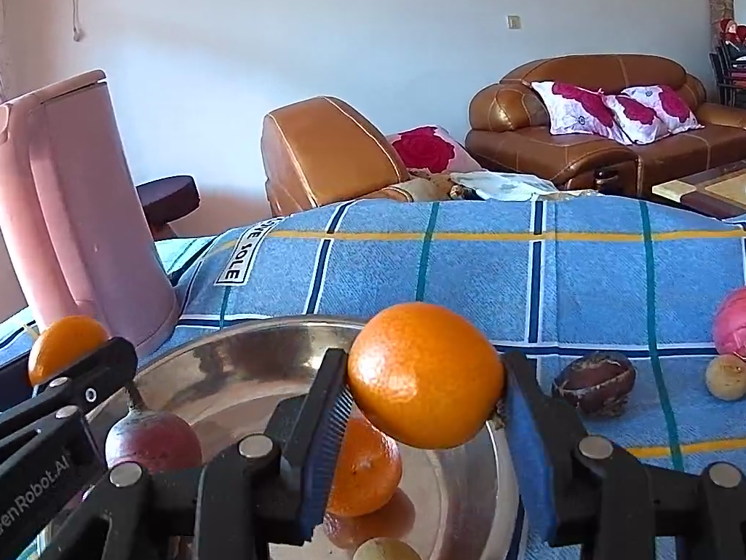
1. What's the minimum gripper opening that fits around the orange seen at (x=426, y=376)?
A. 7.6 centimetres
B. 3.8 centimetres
B.
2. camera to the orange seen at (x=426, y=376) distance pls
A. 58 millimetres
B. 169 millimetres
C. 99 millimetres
C.
